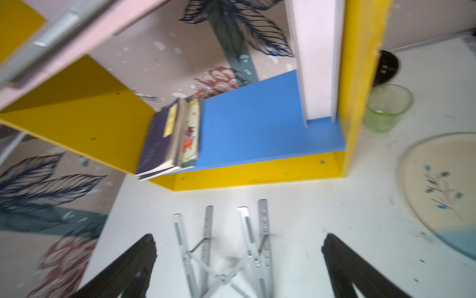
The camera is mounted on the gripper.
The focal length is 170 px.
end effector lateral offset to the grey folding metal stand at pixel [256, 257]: right by 0.032 meters
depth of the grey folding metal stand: 0.308 meters
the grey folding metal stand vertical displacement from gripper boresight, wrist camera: down by 0.219 meters
